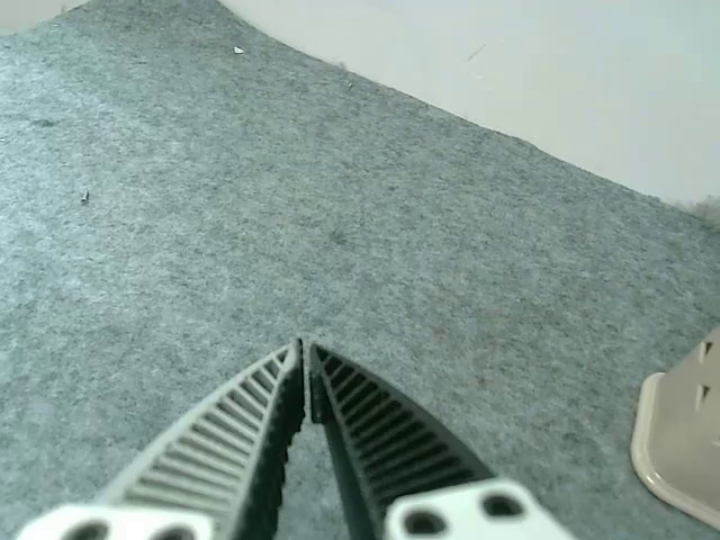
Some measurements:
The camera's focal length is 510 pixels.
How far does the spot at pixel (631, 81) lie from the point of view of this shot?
36.0 cm
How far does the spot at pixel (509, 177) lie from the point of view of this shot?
35.3 cm
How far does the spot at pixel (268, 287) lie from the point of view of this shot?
25.4 cm
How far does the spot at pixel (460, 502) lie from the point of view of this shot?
7.3 cm
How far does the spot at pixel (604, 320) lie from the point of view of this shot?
28.0 cm
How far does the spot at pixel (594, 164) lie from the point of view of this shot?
40.7 cm
